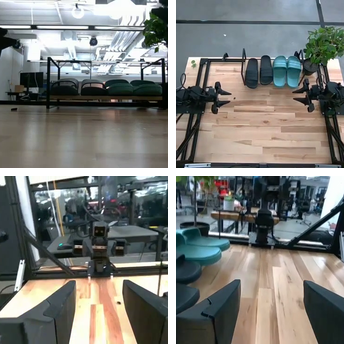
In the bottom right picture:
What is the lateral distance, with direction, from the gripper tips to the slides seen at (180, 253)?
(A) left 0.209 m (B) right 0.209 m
A
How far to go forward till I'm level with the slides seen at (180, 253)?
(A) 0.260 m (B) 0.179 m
A
